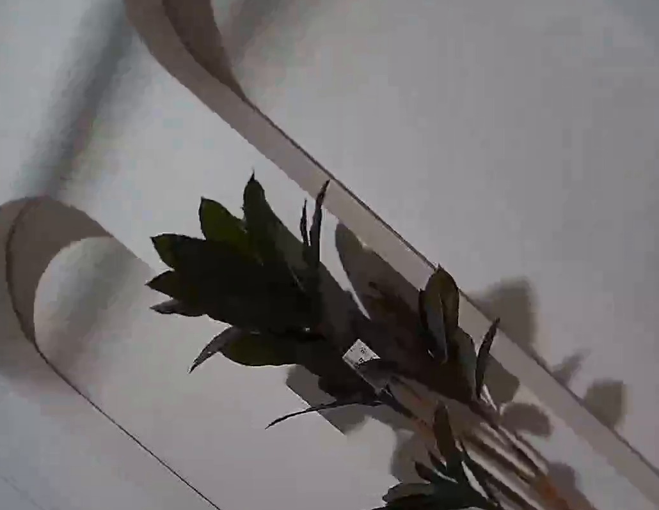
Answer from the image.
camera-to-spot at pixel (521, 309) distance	1.7m.
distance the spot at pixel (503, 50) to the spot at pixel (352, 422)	1.1m.
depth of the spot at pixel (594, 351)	1.6m.
